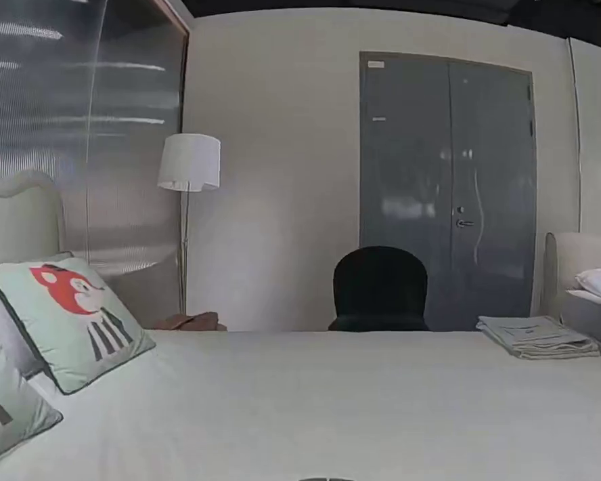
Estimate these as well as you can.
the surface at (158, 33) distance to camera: 8.0 ft
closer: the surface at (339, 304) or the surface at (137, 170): the surface at (339, 304)
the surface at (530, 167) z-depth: 8.9 ft
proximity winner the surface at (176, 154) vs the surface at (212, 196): the surface at (176, 154)
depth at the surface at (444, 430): 1.9 ft
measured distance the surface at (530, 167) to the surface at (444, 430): 9.3 ft
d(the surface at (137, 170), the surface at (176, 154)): 1.1 ft
